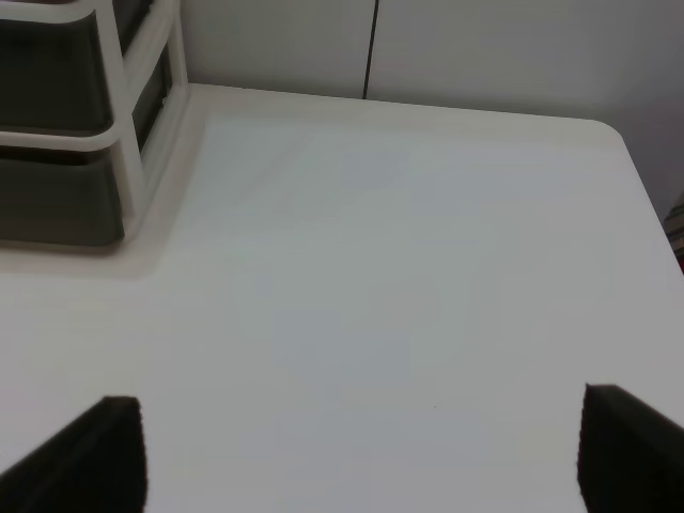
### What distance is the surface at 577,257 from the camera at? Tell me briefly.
Somewhere near 53.9 cm.

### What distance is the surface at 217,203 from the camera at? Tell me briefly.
Somewhere near 55.5 cm.

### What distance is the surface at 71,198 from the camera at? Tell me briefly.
Somewhere near 46.9 cm.

